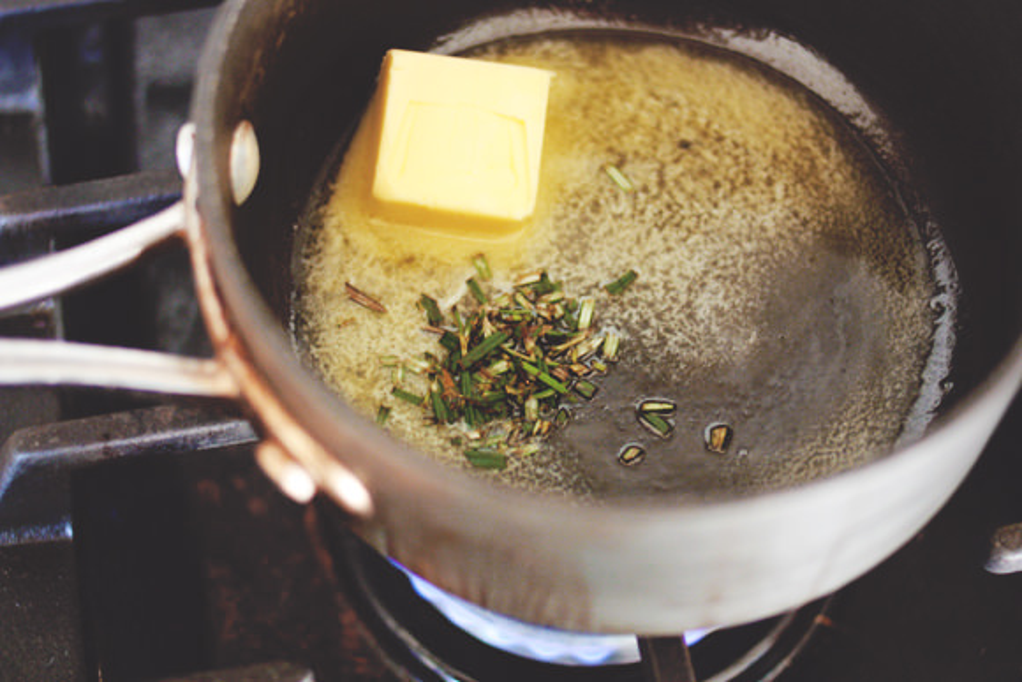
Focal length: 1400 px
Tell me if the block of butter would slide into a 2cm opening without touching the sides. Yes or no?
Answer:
no
